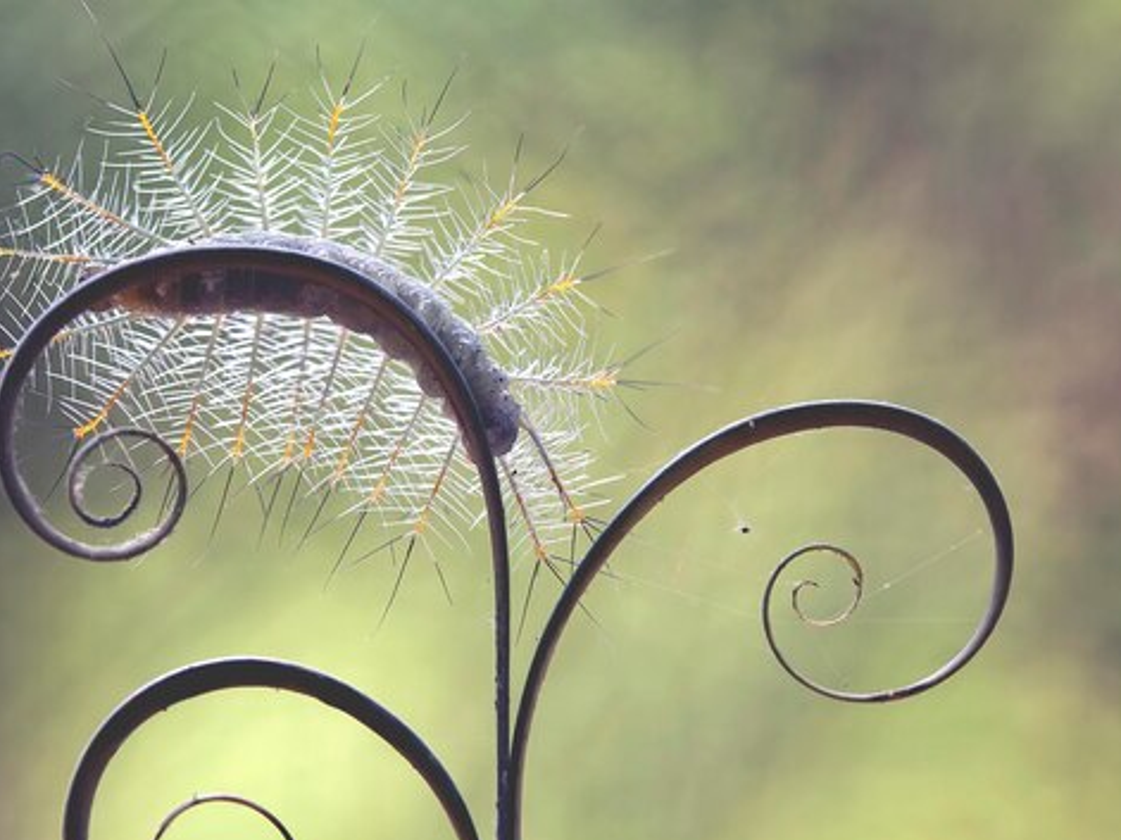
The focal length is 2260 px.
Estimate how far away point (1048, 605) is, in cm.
16.7
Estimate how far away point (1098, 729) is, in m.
0.164
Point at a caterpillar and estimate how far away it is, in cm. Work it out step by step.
Position in the image: (293, 336)
Endpoints: (13, 203), (608, 398)
Size in the image = √((608 − 13)² + (398 − 203)²) = 626 px
Actual size ≈ 3.6 cm
Depth = focal length × actual size ÷ size in the image = 2260 × 3.6 ÷ 626 = 13.0 cm
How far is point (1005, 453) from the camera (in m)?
0.171
